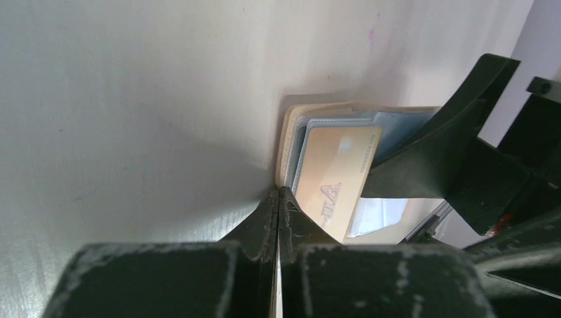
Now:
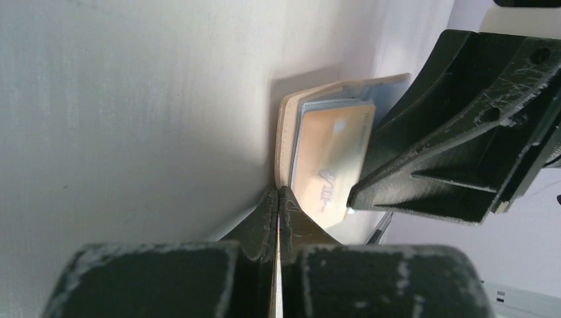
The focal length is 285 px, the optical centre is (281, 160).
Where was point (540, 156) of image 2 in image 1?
out of view
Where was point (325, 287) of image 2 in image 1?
on the gripper
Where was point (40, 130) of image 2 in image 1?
[32, 77]
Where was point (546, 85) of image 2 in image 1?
out of view
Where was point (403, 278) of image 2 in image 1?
on the gripper
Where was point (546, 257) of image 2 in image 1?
out of view
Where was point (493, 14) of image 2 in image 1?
out of view
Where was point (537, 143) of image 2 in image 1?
out of view
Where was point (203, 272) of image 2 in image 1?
on the gripper
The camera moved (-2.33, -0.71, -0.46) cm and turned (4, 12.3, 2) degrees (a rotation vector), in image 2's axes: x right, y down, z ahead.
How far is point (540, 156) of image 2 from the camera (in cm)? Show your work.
Match in image 1: out of view, so can't triangulate
Depth by eye ≈ 15.2 cm
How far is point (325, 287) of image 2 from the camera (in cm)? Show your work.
Match in image 1: it moves with the camera, so can't triangulate
Depth by eye ≈ 3.1 cm
